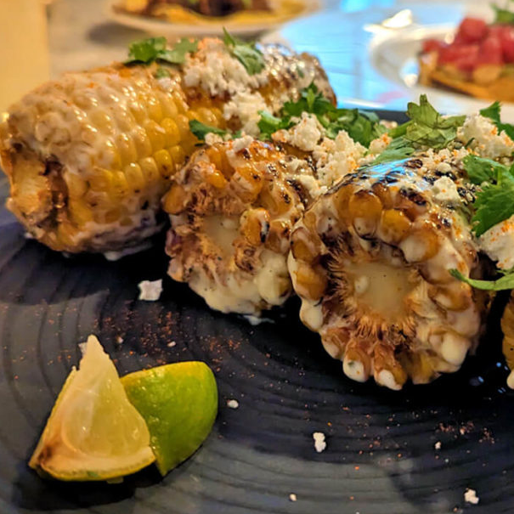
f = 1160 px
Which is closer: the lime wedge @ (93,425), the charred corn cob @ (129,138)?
the lime wedge
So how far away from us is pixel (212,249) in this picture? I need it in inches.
14.0 inches
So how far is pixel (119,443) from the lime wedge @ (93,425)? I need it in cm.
0.8 centimeters
